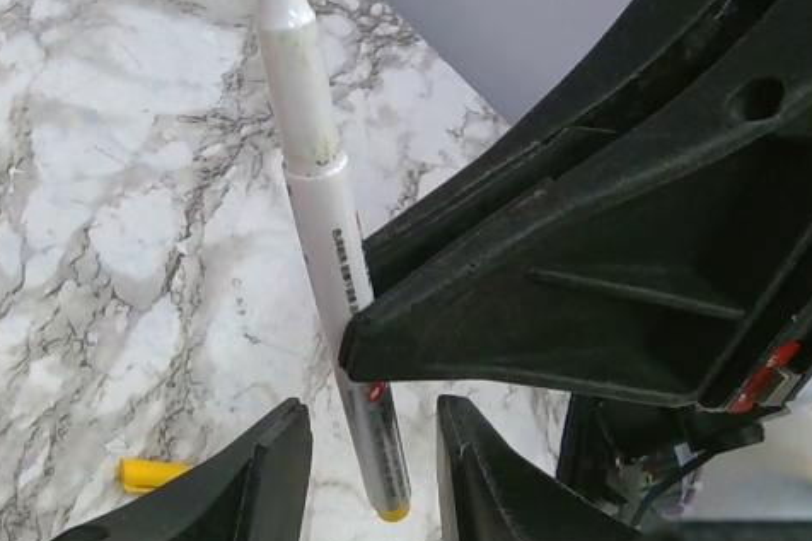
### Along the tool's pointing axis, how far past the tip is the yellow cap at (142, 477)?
Something like 0.065 m.

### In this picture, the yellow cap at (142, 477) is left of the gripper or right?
That's left.

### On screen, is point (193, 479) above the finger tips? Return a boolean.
False.

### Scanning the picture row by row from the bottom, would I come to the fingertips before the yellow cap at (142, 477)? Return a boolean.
False.

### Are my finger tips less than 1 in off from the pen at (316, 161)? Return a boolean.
false

